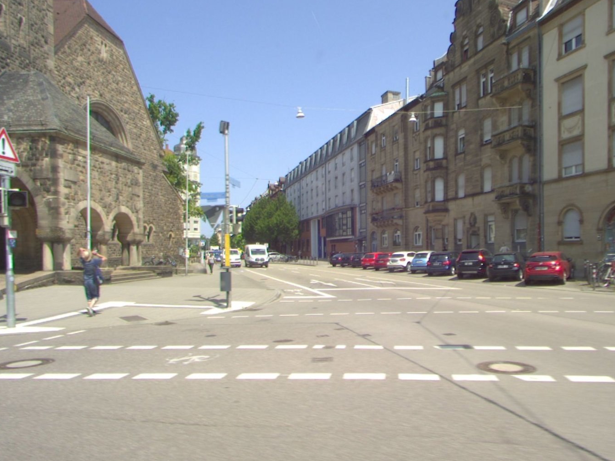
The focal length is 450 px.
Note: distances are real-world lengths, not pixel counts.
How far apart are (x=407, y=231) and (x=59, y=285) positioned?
32.2 metres

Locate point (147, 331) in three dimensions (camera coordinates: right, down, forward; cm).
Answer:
(-359, 221, 1058)

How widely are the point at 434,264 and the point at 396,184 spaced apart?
61.9 ft

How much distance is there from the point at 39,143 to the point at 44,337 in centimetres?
1482

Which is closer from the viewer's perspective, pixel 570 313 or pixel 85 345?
pixel 85 345

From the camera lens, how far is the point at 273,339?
8.85 metres

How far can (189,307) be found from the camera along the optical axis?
1513 cm

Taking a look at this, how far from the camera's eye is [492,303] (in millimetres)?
13852

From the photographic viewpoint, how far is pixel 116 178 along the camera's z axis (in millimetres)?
26003

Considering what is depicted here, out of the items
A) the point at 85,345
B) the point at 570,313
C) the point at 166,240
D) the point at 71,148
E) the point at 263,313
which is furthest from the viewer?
the point at 166,240

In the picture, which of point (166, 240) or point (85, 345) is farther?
point (166, 240)

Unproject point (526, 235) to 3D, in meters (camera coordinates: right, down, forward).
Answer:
(15.29, 0.28, 29.74)

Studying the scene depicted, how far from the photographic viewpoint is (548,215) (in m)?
26.7

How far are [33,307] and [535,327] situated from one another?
14683mm

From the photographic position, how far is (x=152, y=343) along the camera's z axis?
8944mm

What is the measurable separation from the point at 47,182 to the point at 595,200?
2761 centimetres

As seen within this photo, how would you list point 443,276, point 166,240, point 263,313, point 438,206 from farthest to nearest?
point 166,240 > point 438,206 > point 443,276 > point 263,313

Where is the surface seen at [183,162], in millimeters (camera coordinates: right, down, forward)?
(-18674, -9909, 71816)

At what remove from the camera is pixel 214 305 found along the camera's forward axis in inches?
615

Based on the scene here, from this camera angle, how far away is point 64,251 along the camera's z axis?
22.1m

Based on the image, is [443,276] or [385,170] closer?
[443,276]

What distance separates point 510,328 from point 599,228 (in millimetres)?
18421

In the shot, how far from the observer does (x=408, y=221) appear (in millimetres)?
45450
